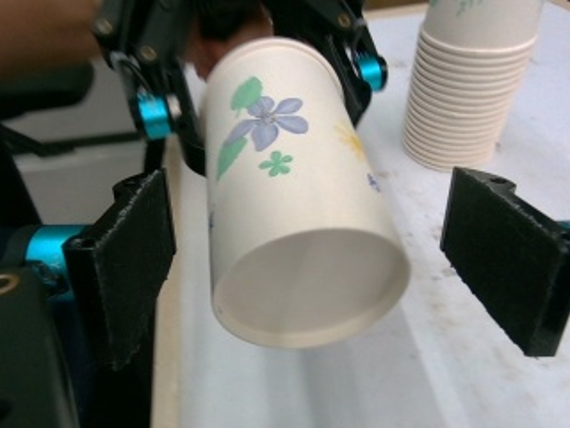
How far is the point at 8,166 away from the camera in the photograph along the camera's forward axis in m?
0.432

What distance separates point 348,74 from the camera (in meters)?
0.153

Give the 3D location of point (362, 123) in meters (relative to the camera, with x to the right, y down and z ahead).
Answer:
(0.070, -0.082, 0.353)

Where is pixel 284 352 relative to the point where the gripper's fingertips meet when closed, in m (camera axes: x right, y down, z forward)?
(-0.007, 0.067, 0.094)

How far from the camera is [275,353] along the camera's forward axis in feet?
0.676

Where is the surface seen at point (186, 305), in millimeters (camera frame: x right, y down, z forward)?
(-59, 55, 231)

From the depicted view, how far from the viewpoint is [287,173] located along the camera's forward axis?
97 mm

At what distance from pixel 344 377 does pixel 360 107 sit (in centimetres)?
13.1

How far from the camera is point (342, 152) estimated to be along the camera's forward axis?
0.105 m

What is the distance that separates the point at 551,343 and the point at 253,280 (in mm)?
61

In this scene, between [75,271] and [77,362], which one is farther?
[77,362]

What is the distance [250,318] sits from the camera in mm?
103

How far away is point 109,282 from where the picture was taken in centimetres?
6.5

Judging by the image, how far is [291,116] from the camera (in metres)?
0.111

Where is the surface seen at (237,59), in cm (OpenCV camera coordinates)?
(-1.6, -5.4, 13.4)

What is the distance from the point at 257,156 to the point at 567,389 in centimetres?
18.9

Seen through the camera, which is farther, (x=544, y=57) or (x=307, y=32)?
(x=544, y=57)

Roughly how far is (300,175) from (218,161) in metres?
0.030

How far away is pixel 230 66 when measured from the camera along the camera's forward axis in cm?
13.4

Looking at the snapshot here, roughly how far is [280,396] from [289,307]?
4.30 inches

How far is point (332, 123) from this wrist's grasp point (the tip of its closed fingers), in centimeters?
3.3

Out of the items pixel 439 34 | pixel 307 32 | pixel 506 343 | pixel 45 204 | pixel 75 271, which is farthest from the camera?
pixel 45 204

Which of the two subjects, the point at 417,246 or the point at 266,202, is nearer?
the point at 266,202

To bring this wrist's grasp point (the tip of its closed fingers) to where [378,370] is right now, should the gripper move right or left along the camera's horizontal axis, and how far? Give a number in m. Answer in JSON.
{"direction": "right", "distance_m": 0.041}

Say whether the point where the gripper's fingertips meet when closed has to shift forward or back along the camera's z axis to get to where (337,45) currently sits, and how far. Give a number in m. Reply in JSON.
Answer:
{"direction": "forward", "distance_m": 0.045}

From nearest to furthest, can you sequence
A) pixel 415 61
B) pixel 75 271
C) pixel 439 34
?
pixel 75 271 < pixel 439 34 < pixel 415 61

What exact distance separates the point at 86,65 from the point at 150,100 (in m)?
0.338
